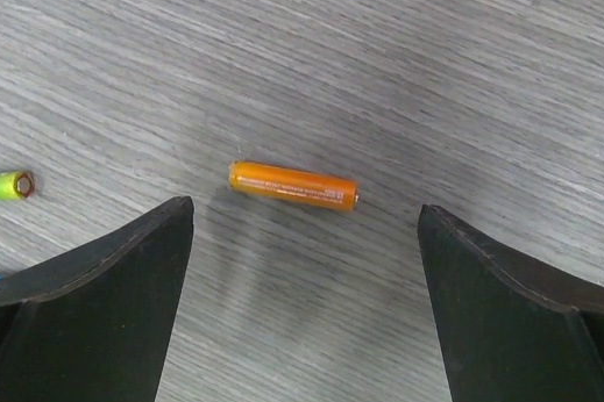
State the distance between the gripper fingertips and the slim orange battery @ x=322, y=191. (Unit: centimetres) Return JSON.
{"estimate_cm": 1.0}
